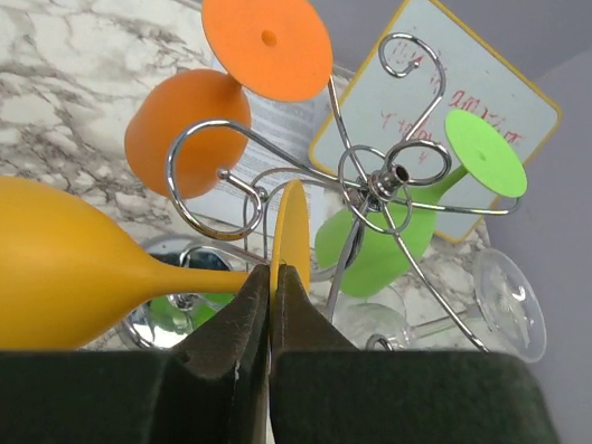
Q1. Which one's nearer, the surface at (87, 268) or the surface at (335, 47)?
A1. the surface at (87, 268)

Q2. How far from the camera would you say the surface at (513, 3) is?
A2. 72.4 centimetres

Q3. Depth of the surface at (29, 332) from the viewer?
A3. 12.4 centimetres

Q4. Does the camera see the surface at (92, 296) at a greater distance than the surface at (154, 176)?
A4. no

